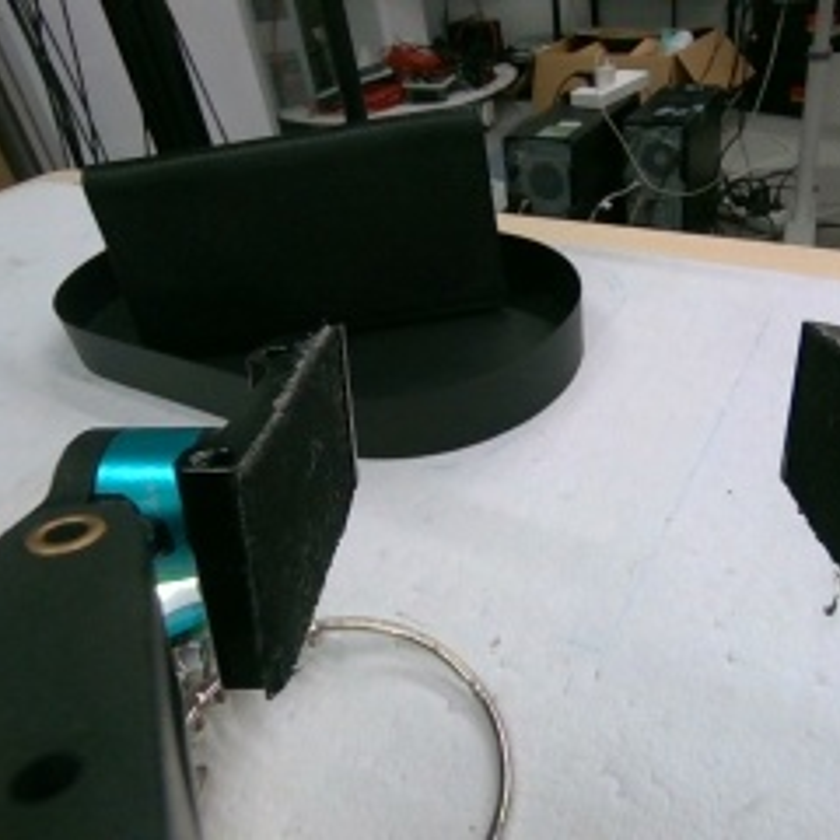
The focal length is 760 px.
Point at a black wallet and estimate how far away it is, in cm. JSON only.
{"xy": [281, 236], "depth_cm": 36.2}
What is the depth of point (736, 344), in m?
0.343
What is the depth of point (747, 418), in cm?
30.0
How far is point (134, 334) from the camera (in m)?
0.412
